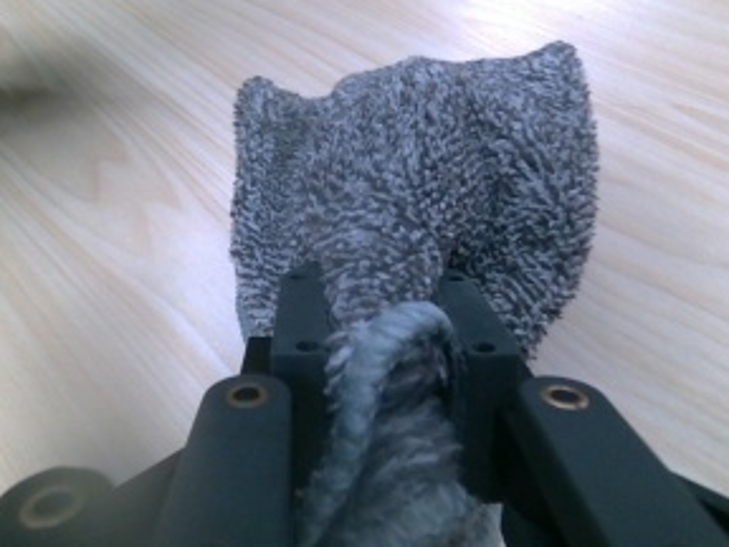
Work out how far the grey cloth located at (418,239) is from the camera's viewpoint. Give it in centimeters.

Roughly 9.6 centimeters.

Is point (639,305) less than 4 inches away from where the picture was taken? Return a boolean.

False

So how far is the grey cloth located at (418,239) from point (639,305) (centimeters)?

Best guess: 11.4 centimeters.

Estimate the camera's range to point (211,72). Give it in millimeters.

Its depth is about 257 millimeters.

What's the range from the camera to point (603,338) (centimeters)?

The camera is 17.4 centimeters from point (603,338).

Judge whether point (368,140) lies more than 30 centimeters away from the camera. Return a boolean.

False

